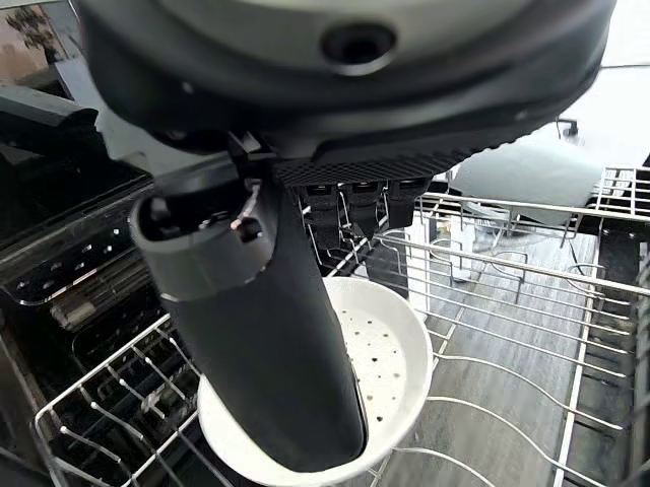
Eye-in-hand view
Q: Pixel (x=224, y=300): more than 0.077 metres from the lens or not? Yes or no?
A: no
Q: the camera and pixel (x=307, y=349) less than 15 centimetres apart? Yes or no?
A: yes
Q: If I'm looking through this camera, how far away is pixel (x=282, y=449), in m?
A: 0.087 metres
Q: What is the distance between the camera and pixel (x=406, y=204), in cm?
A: 14.3 centimetres
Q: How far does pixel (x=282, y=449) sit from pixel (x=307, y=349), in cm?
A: 3.8 centimetres
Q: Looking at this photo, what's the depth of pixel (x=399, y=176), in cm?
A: 8.4 centimetres
